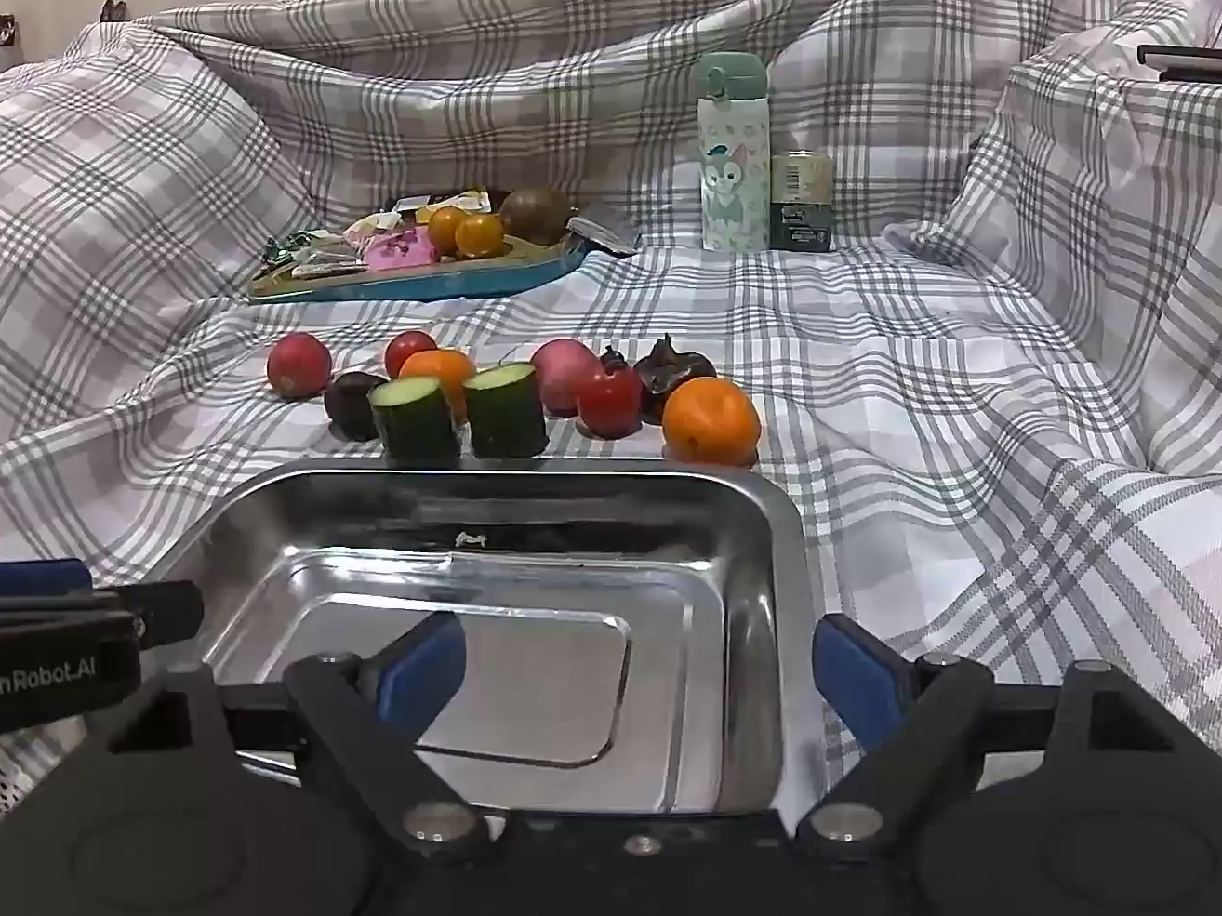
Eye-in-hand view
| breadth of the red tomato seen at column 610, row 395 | 3.0 centimeters |
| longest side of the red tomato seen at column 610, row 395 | 4.2 centimeters |
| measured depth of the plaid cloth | 43.9 centimeters |
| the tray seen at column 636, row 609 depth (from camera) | 25.4 centimeters |
